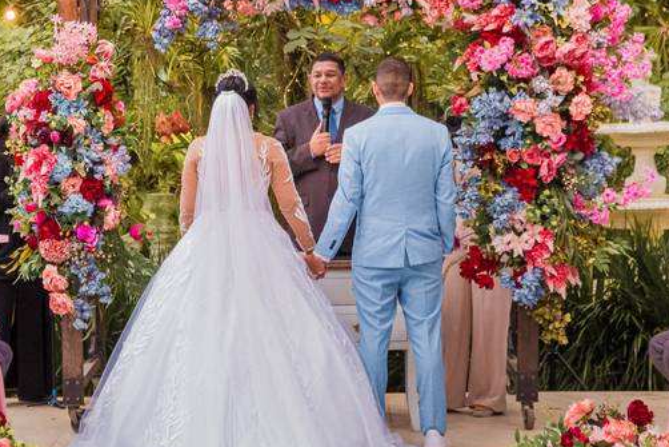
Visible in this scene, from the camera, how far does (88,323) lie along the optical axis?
786cm

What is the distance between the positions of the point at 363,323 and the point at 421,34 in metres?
4.22

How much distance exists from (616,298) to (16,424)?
4006 millimetres

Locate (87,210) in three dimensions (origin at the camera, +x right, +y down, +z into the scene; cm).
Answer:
(-134, -7, 740)

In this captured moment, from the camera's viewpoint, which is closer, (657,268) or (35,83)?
(35,83)

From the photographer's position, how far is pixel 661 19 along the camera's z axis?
14238mm

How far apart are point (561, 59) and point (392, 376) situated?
283cm

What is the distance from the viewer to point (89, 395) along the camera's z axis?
8.49 metres

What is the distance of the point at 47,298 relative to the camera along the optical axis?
8.46 metres

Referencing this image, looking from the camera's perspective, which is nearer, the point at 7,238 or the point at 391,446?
the point at 391,446

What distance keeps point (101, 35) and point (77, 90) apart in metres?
3.99

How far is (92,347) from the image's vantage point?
8.33m

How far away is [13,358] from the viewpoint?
8.73 m

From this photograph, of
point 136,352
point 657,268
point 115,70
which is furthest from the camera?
point 657,268

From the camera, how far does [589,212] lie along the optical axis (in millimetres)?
7499

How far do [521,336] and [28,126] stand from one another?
9.68 ft

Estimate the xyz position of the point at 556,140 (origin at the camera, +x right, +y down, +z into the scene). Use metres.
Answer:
(1.17, -0.44, 7.32)

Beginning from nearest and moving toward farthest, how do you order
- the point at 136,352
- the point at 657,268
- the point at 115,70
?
the point at 136,352 < the point at 115,70 < the point at 657,268

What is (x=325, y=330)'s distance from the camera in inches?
258

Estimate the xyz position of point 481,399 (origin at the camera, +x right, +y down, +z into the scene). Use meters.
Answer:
(0.86, 1.03, 8.21)

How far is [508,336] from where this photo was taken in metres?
8.38

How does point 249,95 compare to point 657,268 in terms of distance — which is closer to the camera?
point 249,95

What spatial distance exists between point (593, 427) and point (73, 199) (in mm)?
3509
